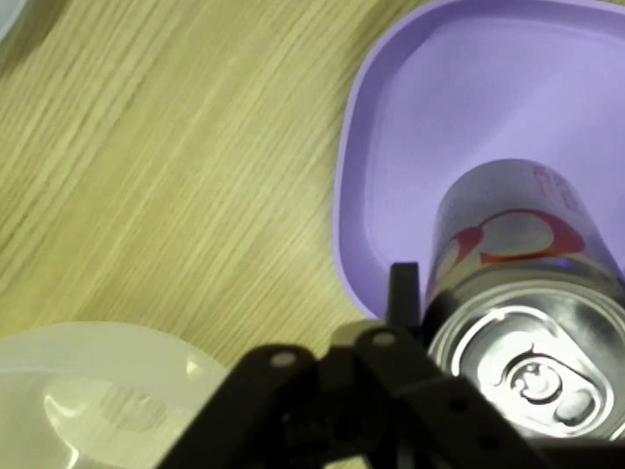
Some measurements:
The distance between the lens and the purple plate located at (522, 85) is 0.30 m.
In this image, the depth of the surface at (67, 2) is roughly 0.31 m.
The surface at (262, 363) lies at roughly 0.12 m from the camera.
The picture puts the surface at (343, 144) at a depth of 0.29 m.
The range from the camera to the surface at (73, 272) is 0.37 m.
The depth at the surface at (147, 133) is 0.33 m.
